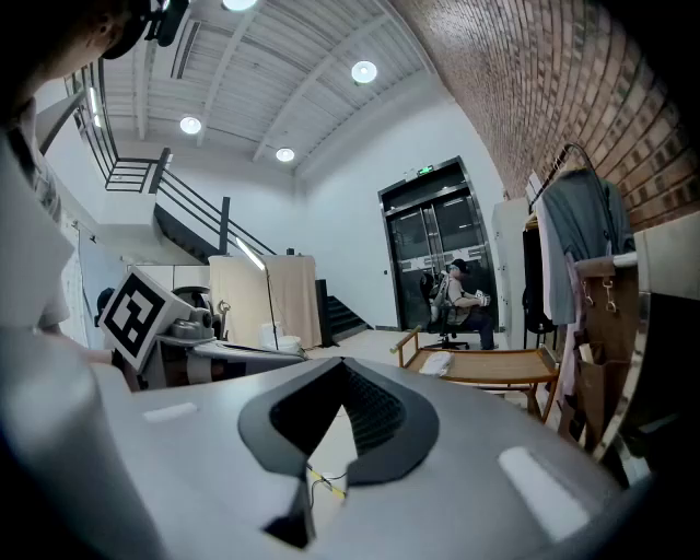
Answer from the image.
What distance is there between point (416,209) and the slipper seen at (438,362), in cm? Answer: The actual distance between point (416,209) and the slipper seen at (438,362) is close to 336.0 centimeters.
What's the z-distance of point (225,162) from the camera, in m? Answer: The distance from the camera to point (225,162) is 3.538 meters.
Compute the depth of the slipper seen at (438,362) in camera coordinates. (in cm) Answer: The estimated depth of the slipper seen at (438,362) from the camera is 64.9 centimeters.
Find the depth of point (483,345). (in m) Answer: The range from the camera to point (483,345) is 1.555 meters.
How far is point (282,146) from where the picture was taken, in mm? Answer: Point (282,146) sits 4131 millimeters from the camera.
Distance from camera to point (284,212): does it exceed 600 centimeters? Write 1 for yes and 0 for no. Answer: 0
